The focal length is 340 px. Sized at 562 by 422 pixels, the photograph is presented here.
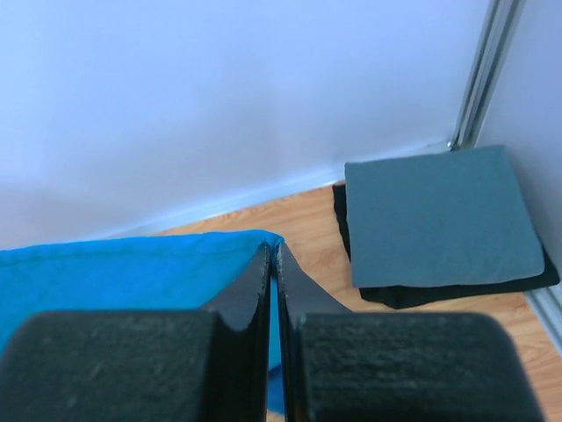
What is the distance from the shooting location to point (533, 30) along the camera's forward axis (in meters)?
0.407

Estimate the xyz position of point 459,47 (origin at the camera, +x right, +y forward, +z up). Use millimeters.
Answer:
(262, 482, 231)

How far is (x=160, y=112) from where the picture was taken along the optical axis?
1.592 ft

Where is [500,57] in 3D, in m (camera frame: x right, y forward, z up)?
(0.312, 0.468, 0.211)

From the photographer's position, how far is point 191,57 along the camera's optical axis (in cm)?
42.6

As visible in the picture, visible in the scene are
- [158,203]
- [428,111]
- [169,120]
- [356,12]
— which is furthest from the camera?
[158,203]

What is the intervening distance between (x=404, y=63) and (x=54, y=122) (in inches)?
19.72

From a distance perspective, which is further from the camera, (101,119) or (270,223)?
(270,223)

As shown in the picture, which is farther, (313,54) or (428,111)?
(428,111)

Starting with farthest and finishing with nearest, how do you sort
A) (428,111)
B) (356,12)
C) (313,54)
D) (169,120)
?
(428,111) > (169,120) > (313,54) > (356,12)

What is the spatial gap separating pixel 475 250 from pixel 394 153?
0.274 metres

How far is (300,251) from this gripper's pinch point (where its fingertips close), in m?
0.433

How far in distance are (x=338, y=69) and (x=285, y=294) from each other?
1.483 ft

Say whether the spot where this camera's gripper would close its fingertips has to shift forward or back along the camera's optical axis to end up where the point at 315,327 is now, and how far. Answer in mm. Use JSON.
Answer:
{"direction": "back", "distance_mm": 112}

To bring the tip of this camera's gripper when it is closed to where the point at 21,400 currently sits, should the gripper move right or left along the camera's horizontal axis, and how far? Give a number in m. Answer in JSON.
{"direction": "left", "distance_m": 0.022}

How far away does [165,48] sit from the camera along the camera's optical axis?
1.350 ft

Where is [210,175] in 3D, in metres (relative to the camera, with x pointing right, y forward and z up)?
(-0.119, 0.608, 0.061)

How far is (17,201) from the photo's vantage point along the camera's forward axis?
0.576 metres

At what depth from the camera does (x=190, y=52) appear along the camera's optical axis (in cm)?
42.1

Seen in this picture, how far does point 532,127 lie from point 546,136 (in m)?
0.026

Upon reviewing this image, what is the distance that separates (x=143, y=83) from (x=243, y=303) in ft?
1.435

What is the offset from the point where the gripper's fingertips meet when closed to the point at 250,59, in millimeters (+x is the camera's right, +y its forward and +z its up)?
(-33, 293, 216)

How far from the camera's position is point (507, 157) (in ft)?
1.565

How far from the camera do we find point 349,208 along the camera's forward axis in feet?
1.642

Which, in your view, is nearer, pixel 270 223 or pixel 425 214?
pixel 425 214

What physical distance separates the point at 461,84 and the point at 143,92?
1.585 ft

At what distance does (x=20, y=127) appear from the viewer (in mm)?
462
